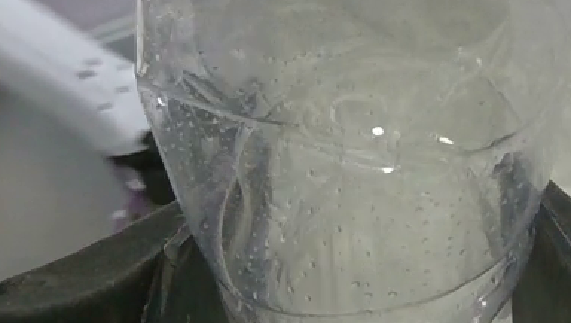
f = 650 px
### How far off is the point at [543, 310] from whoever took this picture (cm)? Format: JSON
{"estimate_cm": 9.8}

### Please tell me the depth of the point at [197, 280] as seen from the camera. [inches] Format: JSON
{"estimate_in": 4.1}

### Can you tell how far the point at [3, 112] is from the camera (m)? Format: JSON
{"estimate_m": 0.876}

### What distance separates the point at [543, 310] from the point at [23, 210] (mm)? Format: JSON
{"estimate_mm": 751}

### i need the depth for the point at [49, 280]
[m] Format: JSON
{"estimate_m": 0.087}

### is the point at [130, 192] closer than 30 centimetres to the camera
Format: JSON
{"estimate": false}

